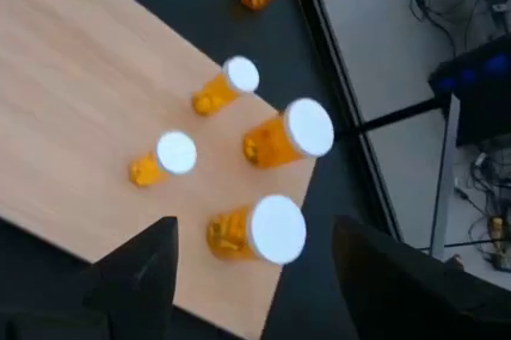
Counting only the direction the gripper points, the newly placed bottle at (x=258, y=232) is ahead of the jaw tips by 11.8 cm.
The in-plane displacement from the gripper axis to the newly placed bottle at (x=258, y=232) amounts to 1.5 cm to the right and 7.0 cm down.
